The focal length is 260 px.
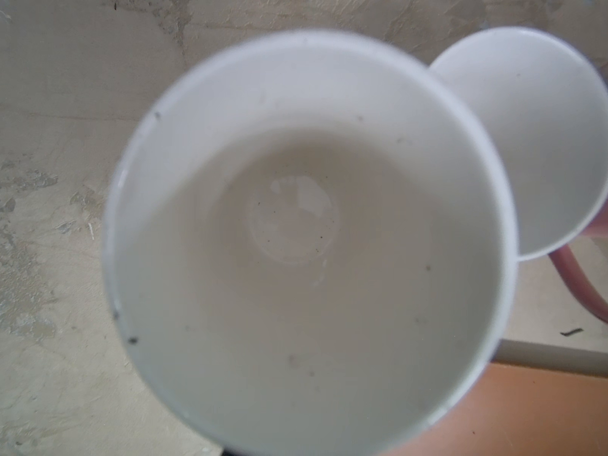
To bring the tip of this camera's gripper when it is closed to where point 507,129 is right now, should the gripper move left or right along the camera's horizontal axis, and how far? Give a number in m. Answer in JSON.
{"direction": "right", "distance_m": 0.117}

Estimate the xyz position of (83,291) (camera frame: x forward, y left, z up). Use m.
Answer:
(0.180, 0.167, -0.045)

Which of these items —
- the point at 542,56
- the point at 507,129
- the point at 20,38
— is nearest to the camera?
the point at 542,56

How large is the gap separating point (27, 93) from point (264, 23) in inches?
7.33

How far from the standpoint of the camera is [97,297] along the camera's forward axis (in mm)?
181

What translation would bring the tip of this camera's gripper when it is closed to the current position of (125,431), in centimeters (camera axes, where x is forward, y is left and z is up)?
(9.0, 12.5, -9.5)

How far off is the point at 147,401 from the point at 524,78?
292 millimetres

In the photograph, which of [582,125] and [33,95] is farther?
[33,95]

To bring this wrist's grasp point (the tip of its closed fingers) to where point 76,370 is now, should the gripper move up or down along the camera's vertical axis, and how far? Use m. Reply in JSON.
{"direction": "down", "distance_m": 0.053}

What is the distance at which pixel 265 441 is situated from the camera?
0.058m

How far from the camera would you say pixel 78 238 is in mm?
178

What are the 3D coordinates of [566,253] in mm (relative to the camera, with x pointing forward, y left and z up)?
(155, -144, -13)

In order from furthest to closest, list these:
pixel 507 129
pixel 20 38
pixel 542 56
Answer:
pixel 20 38 > pixel 507 129 > pixel 542 56

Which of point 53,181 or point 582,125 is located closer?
point 582,125

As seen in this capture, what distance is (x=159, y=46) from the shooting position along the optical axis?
0.586 ft

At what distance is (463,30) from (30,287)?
1.212 ft

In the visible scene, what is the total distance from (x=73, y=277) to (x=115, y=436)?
11.6 centimetres

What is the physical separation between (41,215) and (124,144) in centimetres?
8.1

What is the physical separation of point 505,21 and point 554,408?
0.866 ft

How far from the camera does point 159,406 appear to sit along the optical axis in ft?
0.611

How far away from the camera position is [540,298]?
8.03 inches

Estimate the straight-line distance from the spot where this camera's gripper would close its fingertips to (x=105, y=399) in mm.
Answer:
181

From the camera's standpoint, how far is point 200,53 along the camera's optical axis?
18.0 centimetres

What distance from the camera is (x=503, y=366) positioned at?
20.0 centimetres

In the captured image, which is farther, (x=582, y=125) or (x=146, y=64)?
(x=146, y=64)

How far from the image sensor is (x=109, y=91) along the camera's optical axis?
0.580 feet

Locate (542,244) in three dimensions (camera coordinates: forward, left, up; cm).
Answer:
(11.1, -9.4, -0.6)
